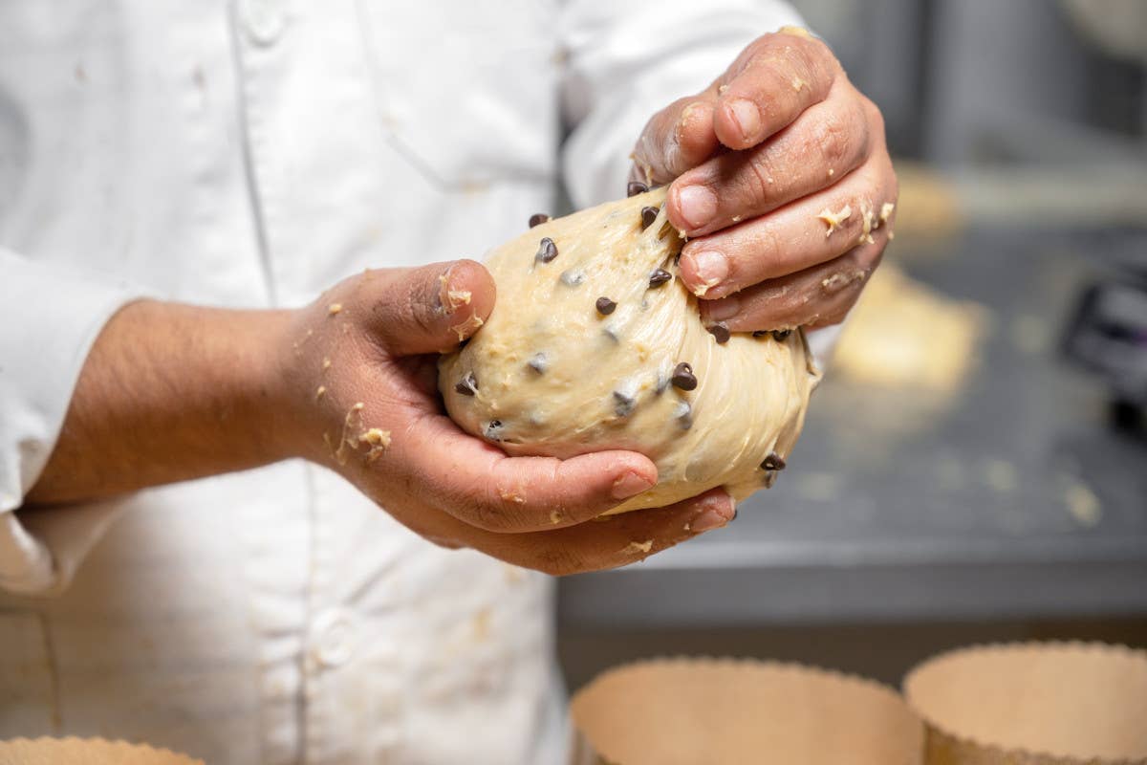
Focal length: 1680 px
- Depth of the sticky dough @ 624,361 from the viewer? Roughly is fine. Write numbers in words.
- six hundred eighty-five millimetres
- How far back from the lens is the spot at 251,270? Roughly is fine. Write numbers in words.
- eight hundred ninety-eight millimetres
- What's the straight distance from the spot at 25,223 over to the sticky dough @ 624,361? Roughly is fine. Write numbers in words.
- three hundred fifty-two millimetres
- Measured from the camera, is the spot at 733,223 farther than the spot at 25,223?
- no
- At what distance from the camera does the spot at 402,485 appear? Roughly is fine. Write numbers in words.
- six hundred seventy-five millimetres
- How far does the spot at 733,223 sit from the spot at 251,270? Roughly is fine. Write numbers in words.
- three hundred seventeen millimetres
